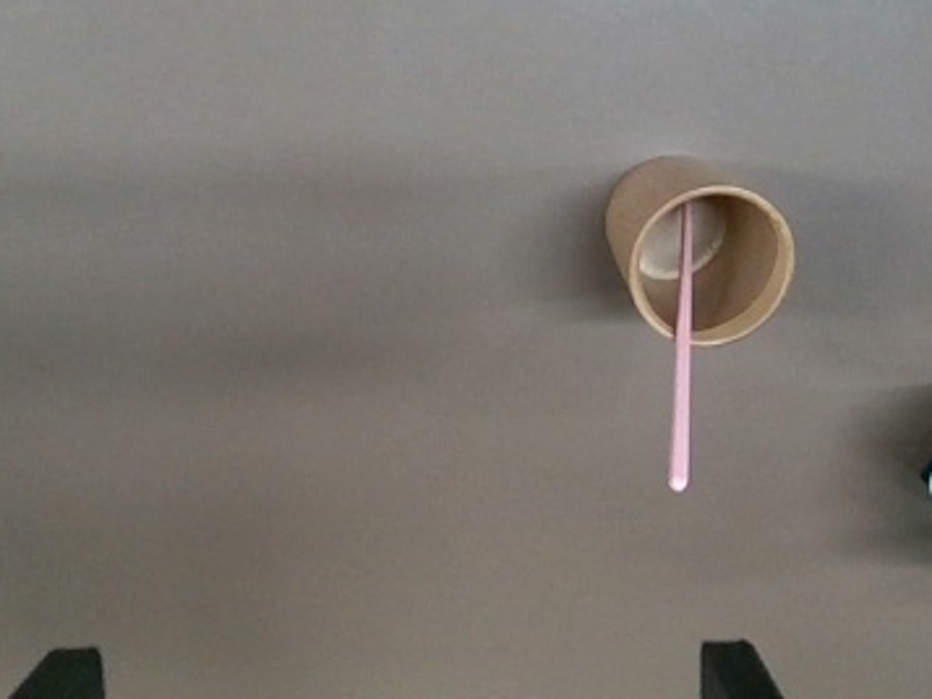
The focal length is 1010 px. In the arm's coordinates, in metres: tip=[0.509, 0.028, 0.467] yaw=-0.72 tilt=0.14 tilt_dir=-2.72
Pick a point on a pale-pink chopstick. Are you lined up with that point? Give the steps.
Pale-pink chopstick: pixel (685, 277)
Going straight down, the gripper lands at: (493, 199)
Offset right in the image ≈ 0.104 m
Offset up in the image ≈ -0.028 m
Image right, in the arm's axes = (cos(yaw), sin(yaw)) = (cos(-0.72), sin(-0.72)) = (0.752, -0.659)
Image up, in the arm's axes = (-sin(yaw), cos(yaw)) = (0.659, 0.752)
Move = offset right × image right + offset up × image up = 0.104 × (0.752, -0.659) + (-0.028) × (0.659, 0.752) = (0.060, -0.090) m
New position = tip + move = (0.509, 0.028) + (0.060, -0.090) = (0.569, -0.062) m
Distance to move = √(0.060² + (-0.090)²) = 0.108 m
Lined up (within 0.02 m)? 0.108 ≥ 0.02, so no
